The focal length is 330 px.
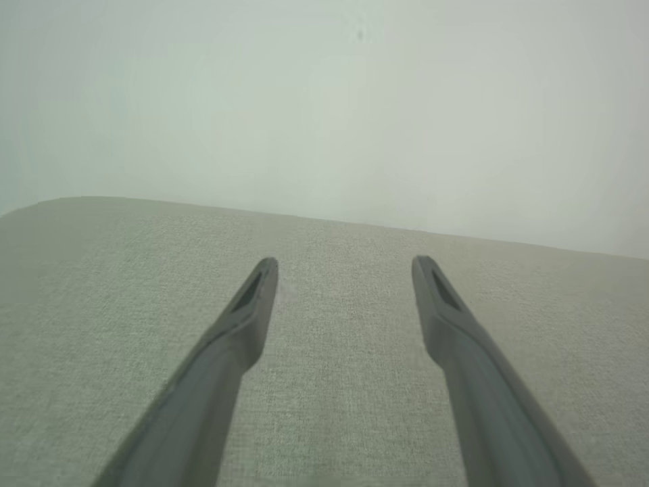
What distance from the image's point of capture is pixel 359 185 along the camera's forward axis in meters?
0.627

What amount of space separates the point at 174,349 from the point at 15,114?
59.1 cm

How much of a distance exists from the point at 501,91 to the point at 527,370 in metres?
0.502

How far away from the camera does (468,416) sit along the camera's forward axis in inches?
2.48

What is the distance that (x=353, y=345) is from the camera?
0.250 m

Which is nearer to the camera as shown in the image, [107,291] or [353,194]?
[107,291]

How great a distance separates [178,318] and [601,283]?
19.20 inches

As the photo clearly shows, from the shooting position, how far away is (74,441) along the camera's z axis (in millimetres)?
174

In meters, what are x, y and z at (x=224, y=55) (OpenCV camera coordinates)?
(-0.156, -0.296, 0.530)

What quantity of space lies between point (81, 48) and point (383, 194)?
0.544m

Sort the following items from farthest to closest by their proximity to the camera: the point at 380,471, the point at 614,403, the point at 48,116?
the point at 48,116 > the point at 614,403 > the point at 380,471

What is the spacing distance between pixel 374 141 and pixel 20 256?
20.02 inches

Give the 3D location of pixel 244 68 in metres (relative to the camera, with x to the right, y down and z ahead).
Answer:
(-0.127, -0.279, 0.539)

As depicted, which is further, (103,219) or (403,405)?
(103,219)

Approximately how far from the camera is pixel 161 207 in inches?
17.45

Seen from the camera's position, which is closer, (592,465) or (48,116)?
(592,465)

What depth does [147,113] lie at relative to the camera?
0.561m

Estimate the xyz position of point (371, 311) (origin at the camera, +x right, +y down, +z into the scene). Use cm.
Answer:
(4.2, 6.0, 28.5)

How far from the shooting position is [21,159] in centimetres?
58.1

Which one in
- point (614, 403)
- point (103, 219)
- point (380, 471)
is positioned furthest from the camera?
point (103, 219)

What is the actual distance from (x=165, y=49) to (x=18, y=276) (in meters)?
0.407

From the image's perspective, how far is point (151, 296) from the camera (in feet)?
0.903

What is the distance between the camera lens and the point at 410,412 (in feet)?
0.680
